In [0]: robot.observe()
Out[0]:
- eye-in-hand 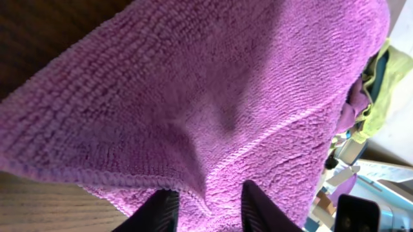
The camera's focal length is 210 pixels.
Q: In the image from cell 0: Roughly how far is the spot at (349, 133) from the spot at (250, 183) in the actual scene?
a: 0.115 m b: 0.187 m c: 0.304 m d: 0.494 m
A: d
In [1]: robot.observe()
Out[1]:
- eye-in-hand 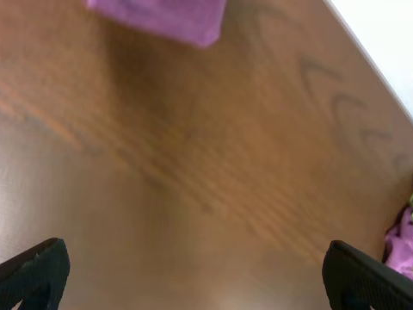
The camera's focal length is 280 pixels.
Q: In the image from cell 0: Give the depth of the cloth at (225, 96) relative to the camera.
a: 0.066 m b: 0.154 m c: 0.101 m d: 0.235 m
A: c
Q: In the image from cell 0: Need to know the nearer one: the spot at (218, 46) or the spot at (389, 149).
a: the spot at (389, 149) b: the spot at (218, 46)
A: b
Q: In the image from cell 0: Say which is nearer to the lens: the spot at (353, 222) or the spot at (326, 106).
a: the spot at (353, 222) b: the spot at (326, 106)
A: b
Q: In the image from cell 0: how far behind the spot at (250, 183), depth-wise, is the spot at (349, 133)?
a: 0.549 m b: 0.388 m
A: b
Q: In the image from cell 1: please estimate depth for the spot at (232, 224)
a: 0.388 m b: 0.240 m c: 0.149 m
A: a
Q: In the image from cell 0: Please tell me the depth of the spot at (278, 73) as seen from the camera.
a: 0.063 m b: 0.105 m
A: b
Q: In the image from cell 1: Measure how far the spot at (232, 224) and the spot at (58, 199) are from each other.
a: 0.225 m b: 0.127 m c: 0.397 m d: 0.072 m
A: a
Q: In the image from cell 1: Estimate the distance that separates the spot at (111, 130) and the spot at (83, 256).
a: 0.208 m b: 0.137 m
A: b
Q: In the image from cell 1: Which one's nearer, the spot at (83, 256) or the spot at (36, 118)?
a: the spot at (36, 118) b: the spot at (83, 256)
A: a
